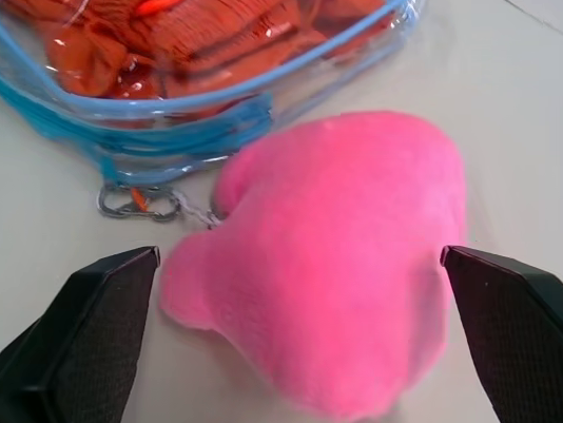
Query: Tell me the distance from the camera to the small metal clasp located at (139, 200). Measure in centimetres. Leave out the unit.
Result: 15.3
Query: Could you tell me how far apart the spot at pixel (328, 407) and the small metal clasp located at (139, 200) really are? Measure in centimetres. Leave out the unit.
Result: 10.2
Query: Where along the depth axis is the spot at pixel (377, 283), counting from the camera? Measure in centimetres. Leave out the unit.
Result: 9.4
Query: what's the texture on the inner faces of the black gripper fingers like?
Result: finely ridged or textured
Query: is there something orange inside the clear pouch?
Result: yes, there's orange stuff inside it.
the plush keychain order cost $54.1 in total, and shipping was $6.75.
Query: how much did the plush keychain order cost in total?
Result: the order cost $54.1 in total.
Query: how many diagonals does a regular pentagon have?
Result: a regular pentagon has five diagonals.
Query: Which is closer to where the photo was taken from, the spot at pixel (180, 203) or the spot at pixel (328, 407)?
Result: spot at pixel (328, 407)
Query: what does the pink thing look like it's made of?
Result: soft plush fabric
